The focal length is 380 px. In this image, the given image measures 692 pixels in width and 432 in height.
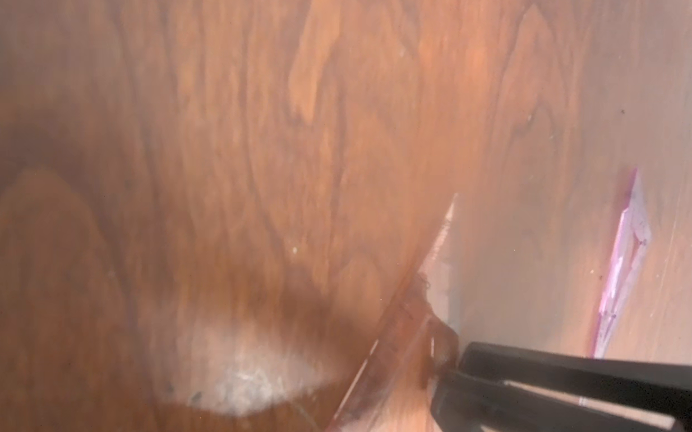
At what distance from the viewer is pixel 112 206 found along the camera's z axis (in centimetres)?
6.7

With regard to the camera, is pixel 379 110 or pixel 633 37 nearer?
pixel 379 110

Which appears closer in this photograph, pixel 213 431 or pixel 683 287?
pixel 213 431

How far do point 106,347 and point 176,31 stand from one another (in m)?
0.054

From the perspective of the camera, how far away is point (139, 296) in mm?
71

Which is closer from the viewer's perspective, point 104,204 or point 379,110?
point 104,204

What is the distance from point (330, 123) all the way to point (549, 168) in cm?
10.3

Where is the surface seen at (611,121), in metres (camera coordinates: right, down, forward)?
(0.126, -0.041, 0.174)

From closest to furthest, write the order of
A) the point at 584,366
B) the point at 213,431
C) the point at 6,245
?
the point at 6,245 < the point at 213,431 < the point at 584,366

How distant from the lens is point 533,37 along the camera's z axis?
0.429 ft

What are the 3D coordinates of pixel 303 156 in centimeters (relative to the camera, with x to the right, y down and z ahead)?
(-0.9, -1.2, 8.6)

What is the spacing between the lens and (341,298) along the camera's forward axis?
0.315ft

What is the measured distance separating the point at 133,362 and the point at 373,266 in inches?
2.25

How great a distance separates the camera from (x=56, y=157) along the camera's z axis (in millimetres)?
63

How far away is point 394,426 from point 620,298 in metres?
0.179

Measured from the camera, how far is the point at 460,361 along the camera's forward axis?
129 mm

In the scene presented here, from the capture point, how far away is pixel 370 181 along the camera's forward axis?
0.320 feet

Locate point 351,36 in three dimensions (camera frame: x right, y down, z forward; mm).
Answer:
(2, -38, 90)

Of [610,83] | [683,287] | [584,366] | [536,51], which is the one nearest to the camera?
[584,366]

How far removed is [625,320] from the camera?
224mm

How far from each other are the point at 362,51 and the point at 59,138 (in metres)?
0.062

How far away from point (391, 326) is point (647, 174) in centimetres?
19.9

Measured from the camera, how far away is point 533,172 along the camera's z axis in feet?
0.463
